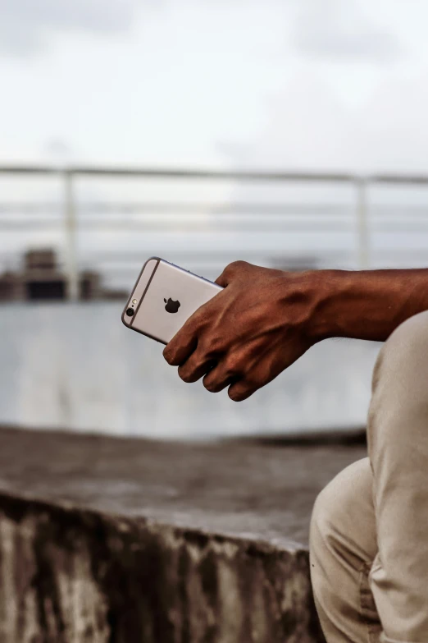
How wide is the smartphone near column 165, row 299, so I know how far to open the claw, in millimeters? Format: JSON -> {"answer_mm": 66}
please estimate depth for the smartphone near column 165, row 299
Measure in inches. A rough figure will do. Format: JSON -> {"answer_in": 44}
